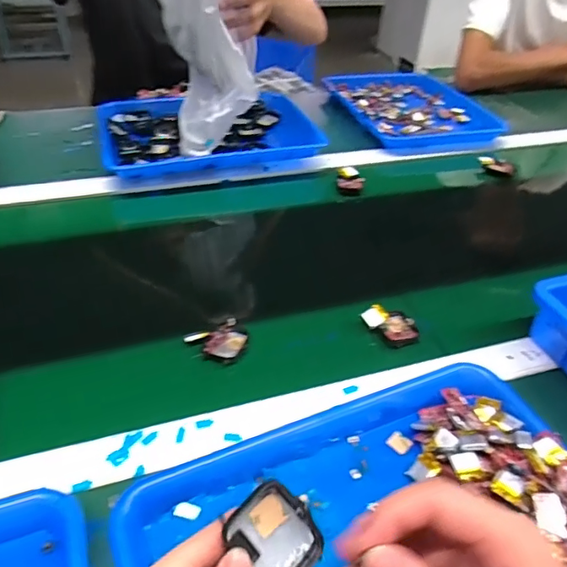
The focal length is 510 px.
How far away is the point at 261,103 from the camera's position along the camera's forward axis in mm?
897

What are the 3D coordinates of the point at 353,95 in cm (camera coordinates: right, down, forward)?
(13.6, -36.3, 98.7)

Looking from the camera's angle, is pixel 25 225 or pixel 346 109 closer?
pixel 25 225

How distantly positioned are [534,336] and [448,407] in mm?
153

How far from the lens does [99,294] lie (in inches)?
41.04

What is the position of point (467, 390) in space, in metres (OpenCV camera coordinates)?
(0.160, 0.093, 0.444)

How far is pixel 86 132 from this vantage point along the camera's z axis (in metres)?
0.836

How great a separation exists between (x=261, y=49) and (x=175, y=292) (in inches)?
60.28

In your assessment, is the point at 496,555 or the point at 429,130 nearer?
the point at 496,555

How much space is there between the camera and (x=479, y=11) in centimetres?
100.9

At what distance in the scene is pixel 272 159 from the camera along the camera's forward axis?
771mm

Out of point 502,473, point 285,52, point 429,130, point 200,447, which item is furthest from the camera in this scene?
point 285,52

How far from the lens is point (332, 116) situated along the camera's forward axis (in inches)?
40.01

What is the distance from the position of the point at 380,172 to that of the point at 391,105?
0.620 feet

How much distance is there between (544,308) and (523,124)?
77.7 cm

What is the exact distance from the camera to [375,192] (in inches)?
34.83

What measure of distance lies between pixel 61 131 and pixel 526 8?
0.954 m

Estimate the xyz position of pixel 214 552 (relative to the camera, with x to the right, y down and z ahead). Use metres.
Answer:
(-0.031, 0.120, 0.227)

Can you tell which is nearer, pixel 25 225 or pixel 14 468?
pixel 14 468

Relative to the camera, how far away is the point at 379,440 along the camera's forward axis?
418mm

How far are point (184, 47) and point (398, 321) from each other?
483 mm

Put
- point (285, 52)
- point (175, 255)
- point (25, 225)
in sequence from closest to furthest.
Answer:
point (25, 225)
point (175, 255)
point (285, 52)

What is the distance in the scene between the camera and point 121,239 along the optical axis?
1024 millimetres
